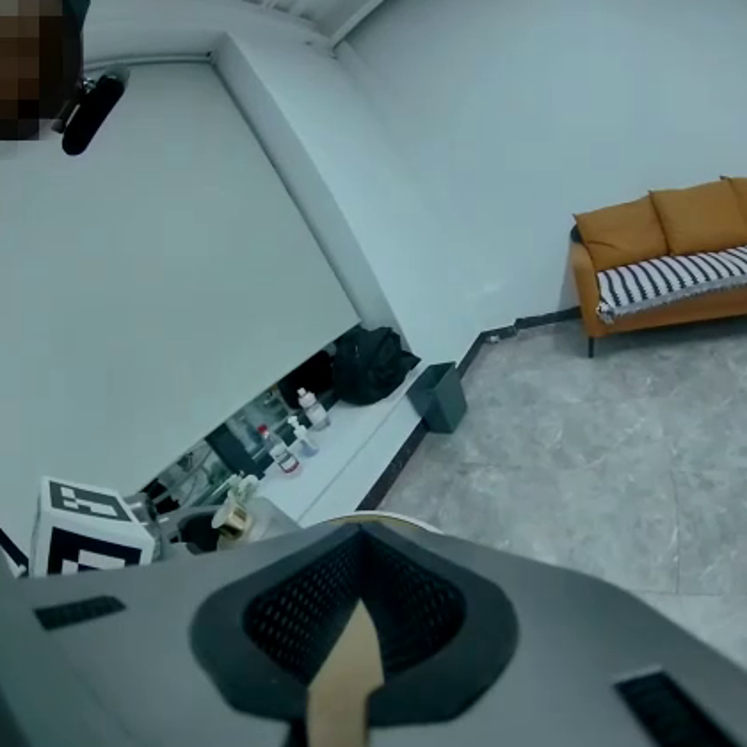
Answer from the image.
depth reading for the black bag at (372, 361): 1137 mm
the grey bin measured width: 285 mm
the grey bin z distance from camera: 1255 mm
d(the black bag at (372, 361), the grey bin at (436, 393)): 362 mm
